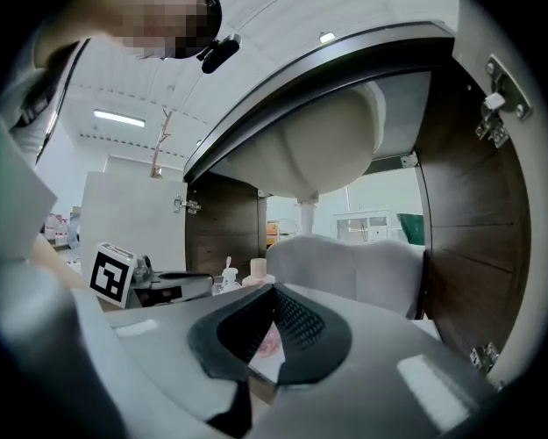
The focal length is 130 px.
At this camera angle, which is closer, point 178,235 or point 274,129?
point 274,129

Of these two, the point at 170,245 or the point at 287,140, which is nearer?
the point at 287,140

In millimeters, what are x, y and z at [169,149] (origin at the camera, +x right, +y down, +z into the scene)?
(-3144, -2099, 3085)

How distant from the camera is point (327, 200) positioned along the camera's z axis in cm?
299.3

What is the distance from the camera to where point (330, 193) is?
2.96 m

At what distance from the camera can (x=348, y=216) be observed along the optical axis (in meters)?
2.17

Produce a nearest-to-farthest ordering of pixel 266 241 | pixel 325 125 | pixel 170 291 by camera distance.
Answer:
1. pixel 170 291
2. pixel 325 125
3. pixel 266 241

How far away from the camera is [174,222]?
0.39 meters

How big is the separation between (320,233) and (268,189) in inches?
113.57

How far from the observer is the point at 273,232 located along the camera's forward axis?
2691mm

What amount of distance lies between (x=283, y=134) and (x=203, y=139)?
0.25m

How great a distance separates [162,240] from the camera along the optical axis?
36.5cm

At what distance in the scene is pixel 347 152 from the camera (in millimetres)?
256

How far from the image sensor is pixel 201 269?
0.47 m

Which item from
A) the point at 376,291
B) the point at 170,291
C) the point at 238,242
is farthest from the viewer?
the point at 238,242

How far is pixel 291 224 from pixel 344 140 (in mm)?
2885

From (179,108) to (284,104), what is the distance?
3245 mm

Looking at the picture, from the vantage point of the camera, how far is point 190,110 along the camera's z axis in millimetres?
1938

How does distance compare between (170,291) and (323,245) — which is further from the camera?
(323,245)

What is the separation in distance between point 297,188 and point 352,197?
2.92 m

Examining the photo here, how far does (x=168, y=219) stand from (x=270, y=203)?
3.54 m

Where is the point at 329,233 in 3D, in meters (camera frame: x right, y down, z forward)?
(1.282, 0.318, 2.940)

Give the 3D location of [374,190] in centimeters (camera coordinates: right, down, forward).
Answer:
(214.6, -60.0, 239.3)
